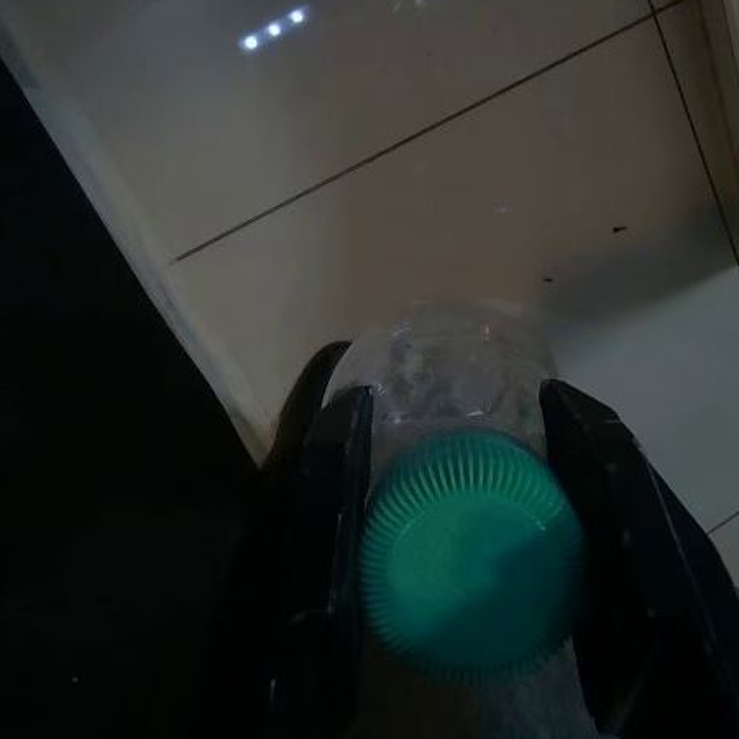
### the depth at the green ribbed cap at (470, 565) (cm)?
About 7.7 cm from the camera.

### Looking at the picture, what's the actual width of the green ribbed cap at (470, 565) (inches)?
Close to 1.0 in.

